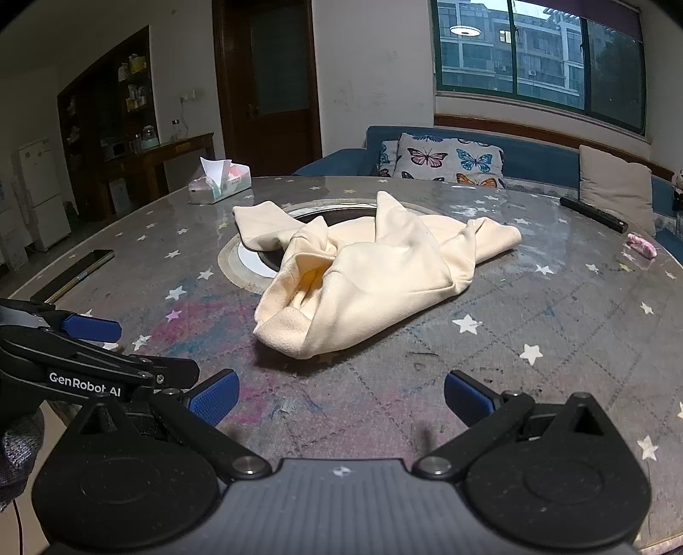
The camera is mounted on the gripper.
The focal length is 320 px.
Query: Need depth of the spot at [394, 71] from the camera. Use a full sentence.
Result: The spot at [394, 71] has a depth from the camera of 66.0 in.
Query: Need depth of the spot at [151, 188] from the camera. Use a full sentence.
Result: The spot at [151, 188] has a depth from the camera of 72.2 in.
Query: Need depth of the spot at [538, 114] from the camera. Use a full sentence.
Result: The spot at [538, 114] has a depth from the camera of 70.9 in.
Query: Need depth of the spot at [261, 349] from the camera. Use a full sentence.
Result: The spot at [261, 349] has a depth from the camera of 9.4 in.
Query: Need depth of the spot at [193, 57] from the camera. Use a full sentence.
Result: The spot at [193, 57] has a depth from the camera of 74.5 in.
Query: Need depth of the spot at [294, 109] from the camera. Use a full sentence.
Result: The spot at [294, 109] has a depth from the camera of 87.7 in.
